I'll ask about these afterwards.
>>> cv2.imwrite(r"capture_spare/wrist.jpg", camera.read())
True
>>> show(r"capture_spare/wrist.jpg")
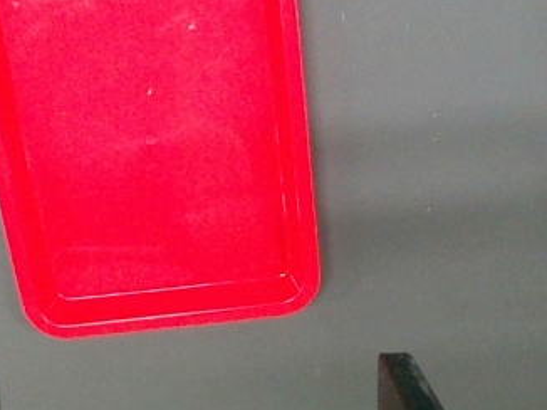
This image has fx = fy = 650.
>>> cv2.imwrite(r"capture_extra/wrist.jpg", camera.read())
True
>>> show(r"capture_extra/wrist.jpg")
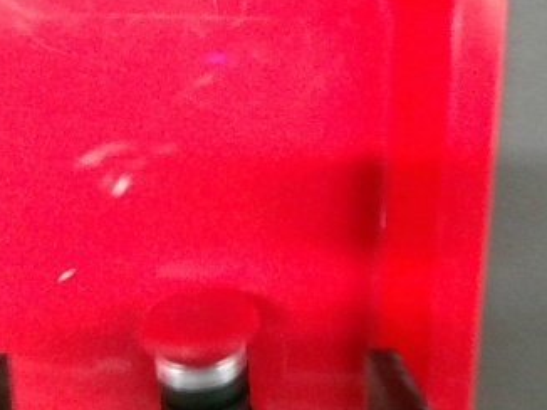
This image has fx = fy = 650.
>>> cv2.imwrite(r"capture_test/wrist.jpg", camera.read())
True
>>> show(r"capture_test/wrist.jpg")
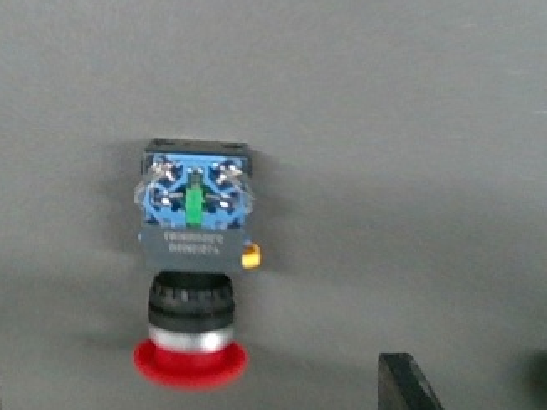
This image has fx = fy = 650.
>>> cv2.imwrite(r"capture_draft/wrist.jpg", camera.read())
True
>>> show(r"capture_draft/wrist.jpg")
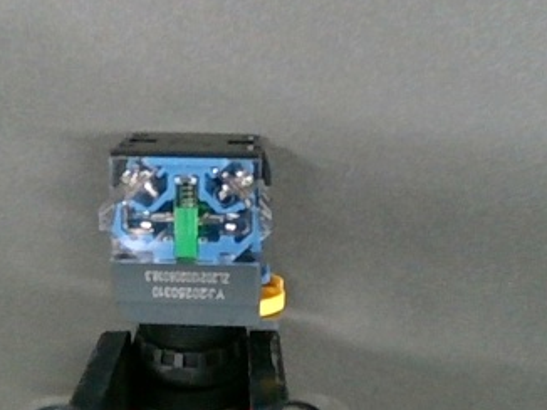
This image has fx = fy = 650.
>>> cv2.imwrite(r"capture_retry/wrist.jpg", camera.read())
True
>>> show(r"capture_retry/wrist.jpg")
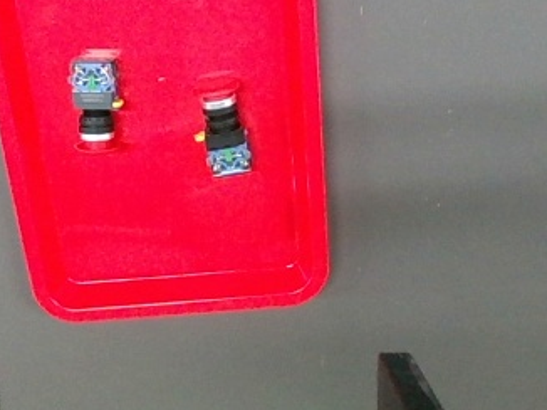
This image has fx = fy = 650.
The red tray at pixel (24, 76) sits 20.7 inches from the camera.
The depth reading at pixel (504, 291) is 24.9 inches.
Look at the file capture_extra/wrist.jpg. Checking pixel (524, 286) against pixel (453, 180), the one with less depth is pixel (453, 180).
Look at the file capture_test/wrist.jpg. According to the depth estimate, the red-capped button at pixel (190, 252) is 8.0 inches from the camera.
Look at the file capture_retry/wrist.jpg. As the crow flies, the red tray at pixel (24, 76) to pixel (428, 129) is 13.7 inches.
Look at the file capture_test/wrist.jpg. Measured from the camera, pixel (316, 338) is 9.7 inches away.
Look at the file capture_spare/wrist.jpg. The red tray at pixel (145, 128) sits 21.7 inches from the camera.
